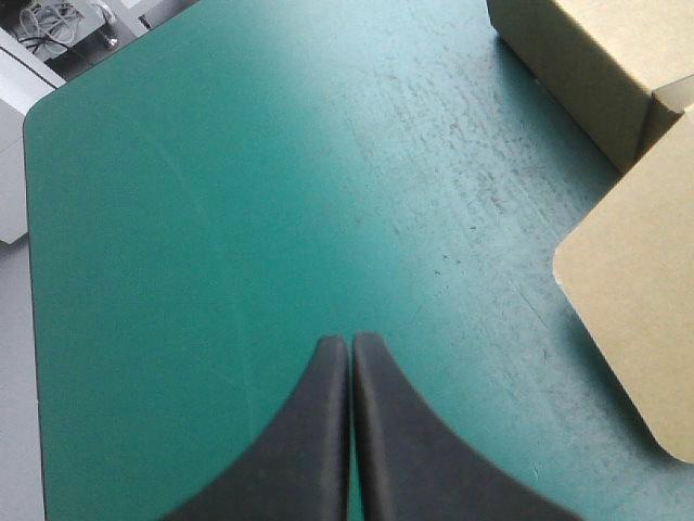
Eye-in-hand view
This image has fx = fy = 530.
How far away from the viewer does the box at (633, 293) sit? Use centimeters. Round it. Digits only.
29
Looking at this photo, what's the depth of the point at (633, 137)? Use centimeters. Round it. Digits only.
34
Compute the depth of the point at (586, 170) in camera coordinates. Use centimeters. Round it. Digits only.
39
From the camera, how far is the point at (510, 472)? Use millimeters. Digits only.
324
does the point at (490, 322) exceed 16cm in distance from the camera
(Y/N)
Y
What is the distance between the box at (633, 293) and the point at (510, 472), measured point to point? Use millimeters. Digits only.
130
